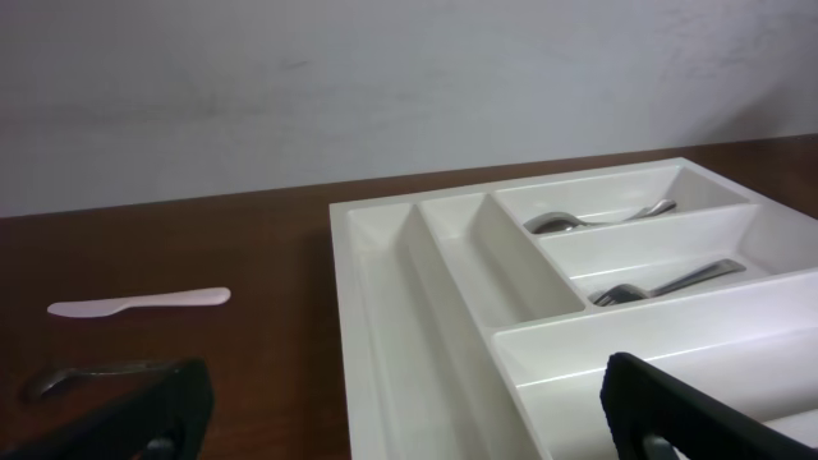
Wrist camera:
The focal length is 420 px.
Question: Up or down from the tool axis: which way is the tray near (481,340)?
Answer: Down

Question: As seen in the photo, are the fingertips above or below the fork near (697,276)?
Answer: Below

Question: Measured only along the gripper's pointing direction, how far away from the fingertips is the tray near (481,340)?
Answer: 13.8 centimetres

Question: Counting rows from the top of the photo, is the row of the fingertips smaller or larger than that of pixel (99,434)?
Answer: Smaller

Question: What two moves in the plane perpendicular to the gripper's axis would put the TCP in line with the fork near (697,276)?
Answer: Right: 26.9 centimetres and down: 13.6 centimetres

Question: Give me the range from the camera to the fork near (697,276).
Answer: 38.6 centimetres

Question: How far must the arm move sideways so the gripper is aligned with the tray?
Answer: Right: 4.6 centimetres

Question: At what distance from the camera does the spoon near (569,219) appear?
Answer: 46.9 centimetres

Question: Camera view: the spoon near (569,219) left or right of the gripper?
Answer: Right

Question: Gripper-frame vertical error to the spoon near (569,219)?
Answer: Down: 12.2 centimetres

